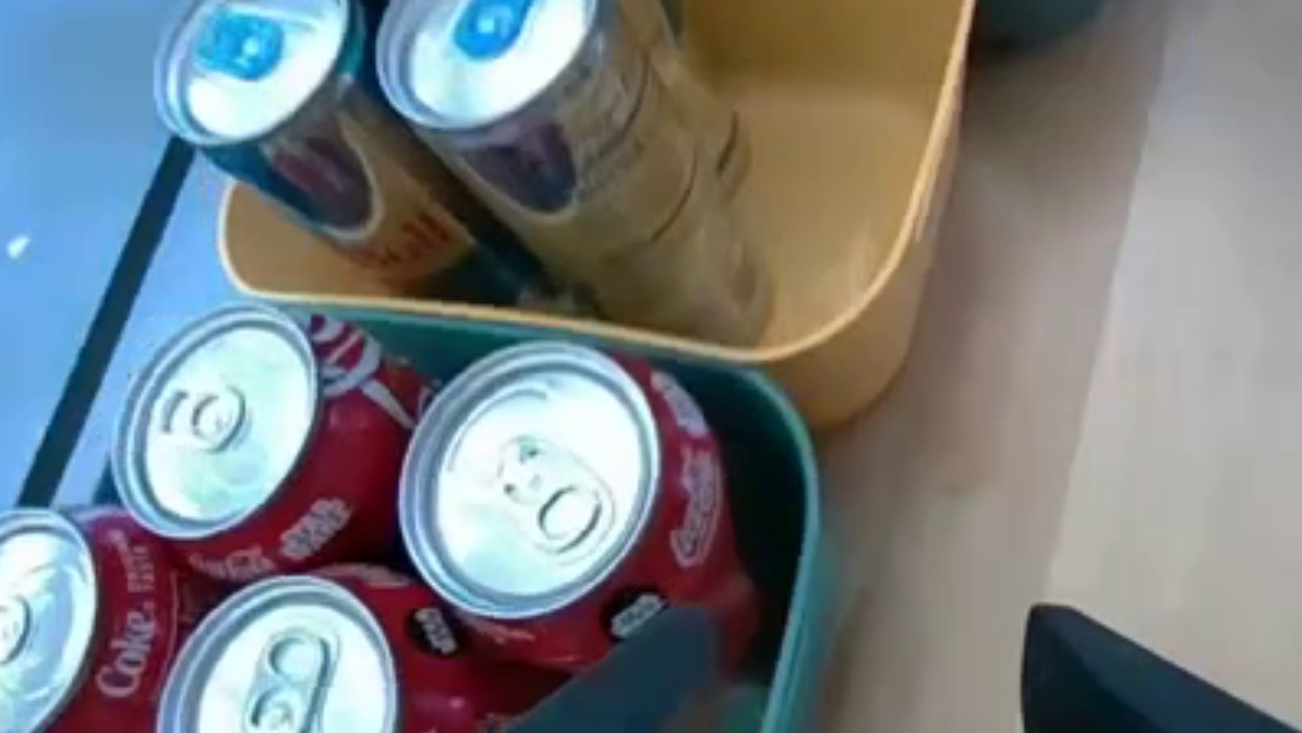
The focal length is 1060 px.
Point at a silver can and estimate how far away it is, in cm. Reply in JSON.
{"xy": [521, 83], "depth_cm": 22.3}
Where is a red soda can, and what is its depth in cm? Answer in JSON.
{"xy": [266, 417], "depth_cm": 21.9}
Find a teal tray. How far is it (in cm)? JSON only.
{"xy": [770, 453], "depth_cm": 26.6}
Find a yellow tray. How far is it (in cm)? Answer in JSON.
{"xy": [829, 44], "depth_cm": 32.5}
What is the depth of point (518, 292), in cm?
30.3
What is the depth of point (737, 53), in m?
0.34
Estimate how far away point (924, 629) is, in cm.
29.3
